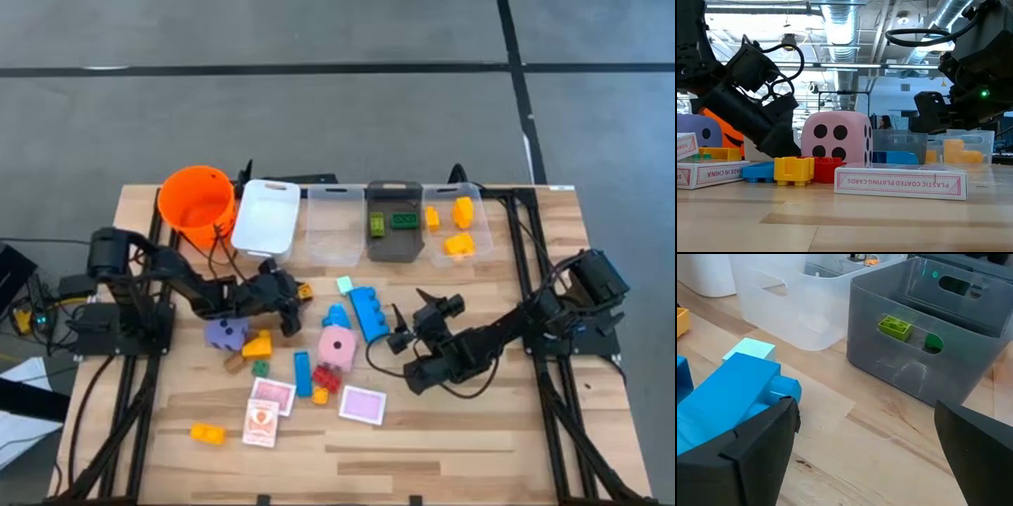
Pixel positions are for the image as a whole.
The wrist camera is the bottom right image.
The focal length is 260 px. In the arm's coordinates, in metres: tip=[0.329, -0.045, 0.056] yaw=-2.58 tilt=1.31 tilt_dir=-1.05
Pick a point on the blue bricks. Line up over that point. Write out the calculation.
Blue bricks: at (709, 399)
Going straight down, the gripper lands at: (843, 500)
Gap right in the picture: about -0.088 m
Gap up in the picture: about 0.038 m
Picture right, in the arm's axes = (cos(yaw), sin(yaw)) = (cos(-2.58), sin(-2.58)) = (-0.846, -0.533)
Picture up, in the arm's axes = (-sin(yaw), cos(yaw)) = (0.533, -0.846)
Move = gap right * picture right + gap up * picture up = -0.088 * (-0.846, -0.533) + 0.038 * (0.533, -0.846) = (0.095, 0.015) m
Goal = tip + move = (0.329, -0.045) + (0.095, 0.015) = (0.424, -0.030) m
Length of the move = sqrt(0.095^2 + 0.015^2) = 0.096 m
Lined up to begin with (within 0.02 m)? 0.096 >= 0.02, so no
